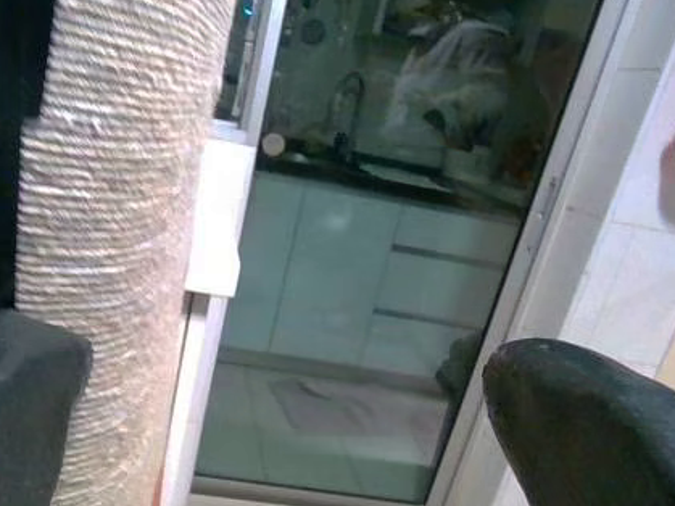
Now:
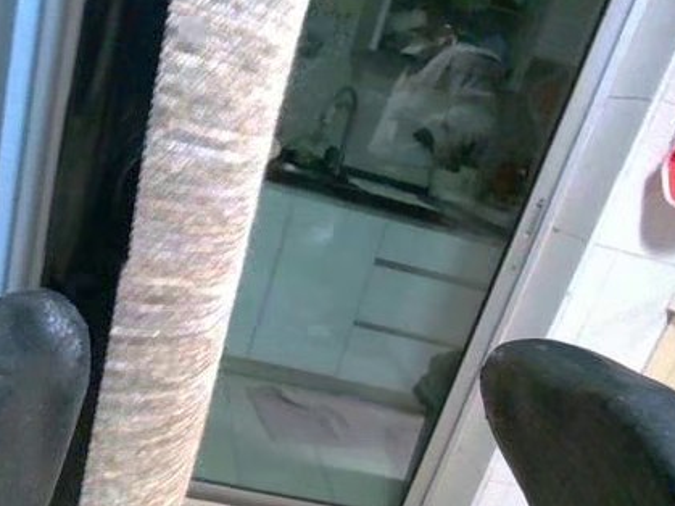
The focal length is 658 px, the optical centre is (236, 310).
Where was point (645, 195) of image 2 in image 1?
[661, 168]
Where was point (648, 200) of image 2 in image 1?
[665, 173]
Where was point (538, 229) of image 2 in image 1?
[552, 209]
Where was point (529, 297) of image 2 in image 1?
[547, 277]
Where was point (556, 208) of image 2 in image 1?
[569, 187]
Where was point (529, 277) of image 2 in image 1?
[547, 257]
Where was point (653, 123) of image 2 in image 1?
[668, 92]
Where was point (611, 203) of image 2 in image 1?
[627, 178]
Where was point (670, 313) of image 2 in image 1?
out of view
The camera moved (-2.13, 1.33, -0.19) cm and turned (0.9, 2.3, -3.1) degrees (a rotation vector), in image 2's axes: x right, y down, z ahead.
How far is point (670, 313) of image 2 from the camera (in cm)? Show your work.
Match in image 1: out of view, so can't triangulate
Depth by eye ≈ 117.1 cm
